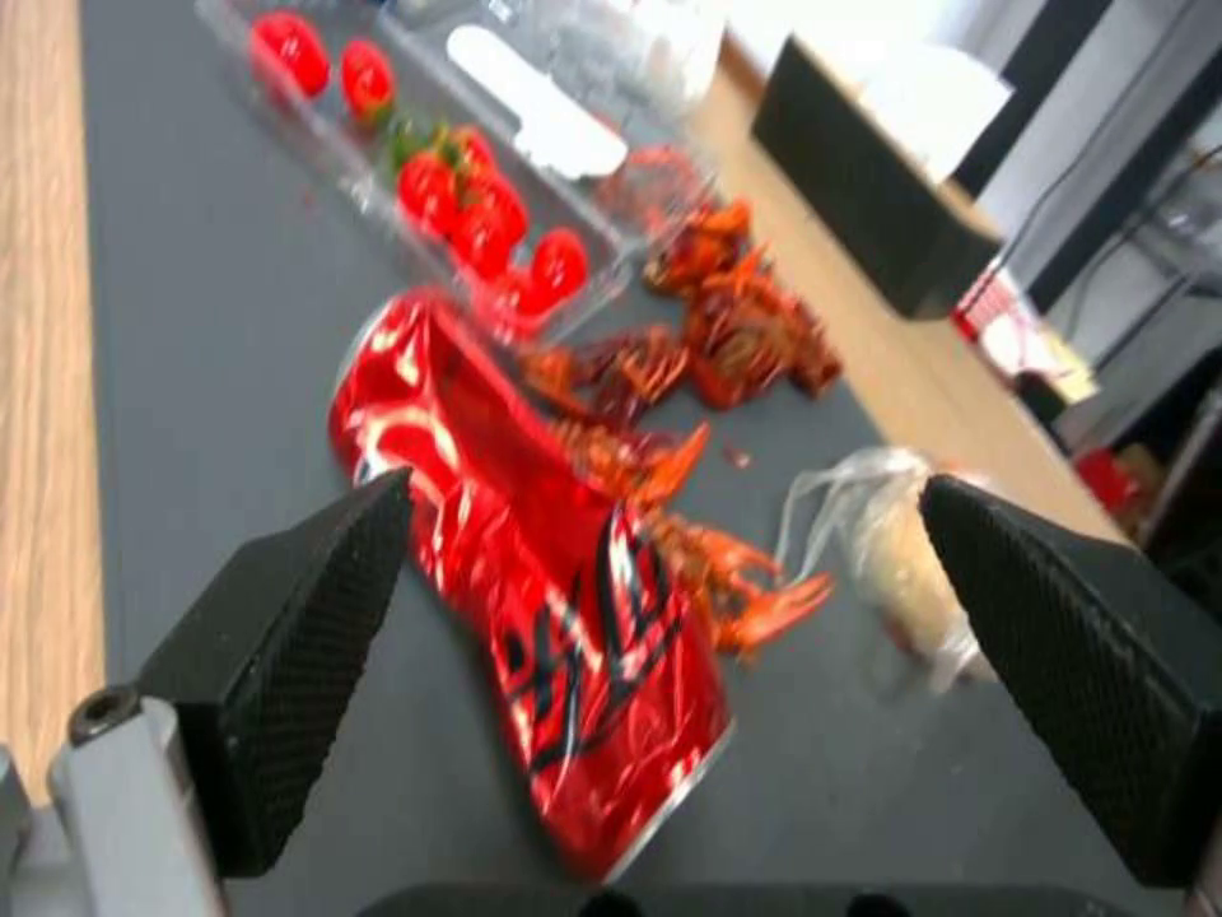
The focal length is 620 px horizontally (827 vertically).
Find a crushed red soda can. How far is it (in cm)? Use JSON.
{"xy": [605, 673], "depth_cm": 16.0}
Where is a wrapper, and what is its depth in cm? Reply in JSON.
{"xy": [872, 501], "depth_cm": 30.4}
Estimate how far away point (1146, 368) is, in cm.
172.5
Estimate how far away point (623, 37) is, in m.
0.488
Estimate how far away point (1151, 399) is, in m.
1.971
